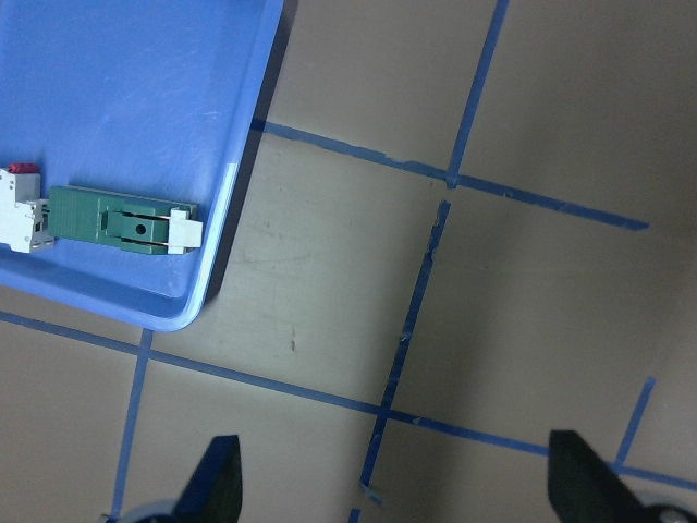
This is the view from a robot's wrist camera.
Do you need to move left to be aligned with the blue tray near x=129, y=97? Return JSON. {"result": true}
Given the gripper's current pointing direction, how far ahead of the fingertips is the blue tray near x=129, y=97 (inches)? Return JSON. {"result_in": 12.0}
